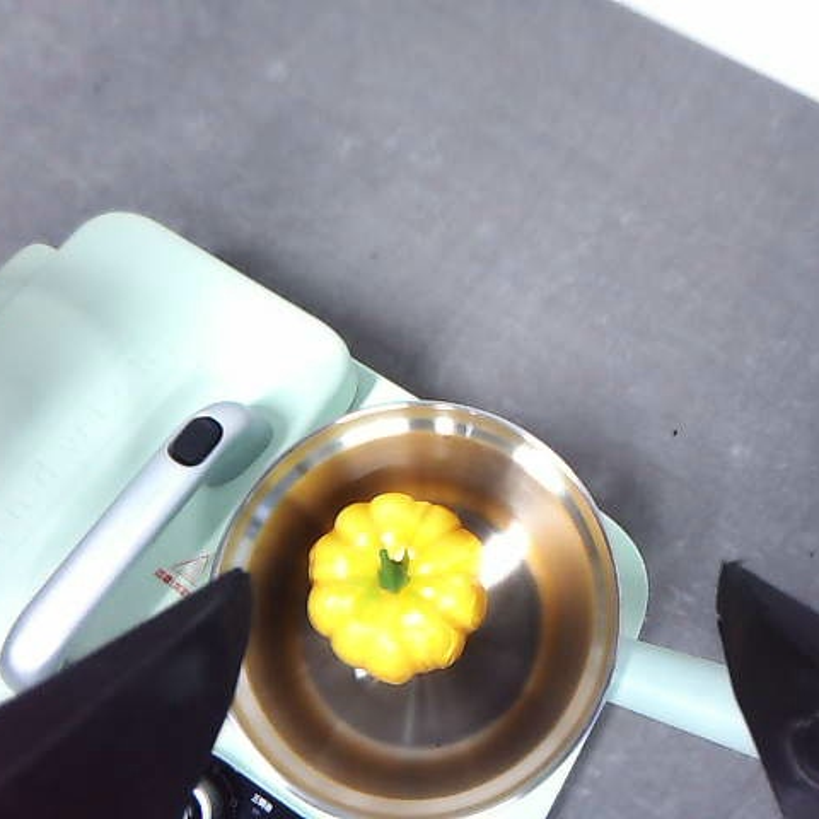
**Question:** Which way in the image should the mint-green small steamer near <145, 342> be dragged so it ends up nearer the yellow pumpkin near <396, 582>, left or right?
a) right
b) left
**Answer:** a)

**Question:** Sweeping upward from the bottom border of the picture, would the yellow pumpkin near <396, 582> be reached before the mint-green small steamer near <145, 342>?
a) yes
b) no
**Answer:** a)

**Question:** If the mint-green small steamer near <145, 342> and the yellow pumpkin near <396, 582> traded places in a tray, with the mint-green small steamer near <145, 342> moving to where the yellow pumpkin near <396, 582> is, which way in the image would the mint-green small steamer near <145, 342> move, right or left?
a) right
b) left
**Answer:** a)

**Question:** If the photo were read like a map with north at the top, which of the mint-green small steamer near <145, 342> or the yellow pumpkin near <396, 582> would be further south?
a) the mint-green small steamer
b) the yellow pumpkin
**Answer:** b)

